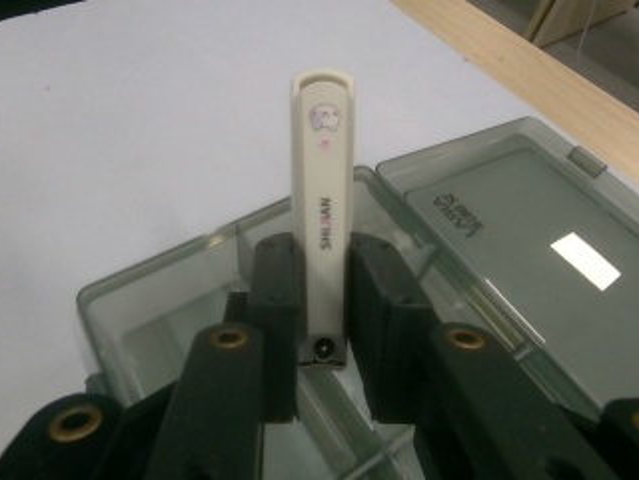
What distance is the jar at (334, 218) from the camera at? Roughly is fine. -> no jar in this image
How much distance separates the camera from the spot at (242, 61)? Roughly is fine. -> roughly 0.29m
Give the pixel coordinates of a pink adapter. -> not visible
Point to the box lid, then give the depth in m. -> (548, 241), 0.23m
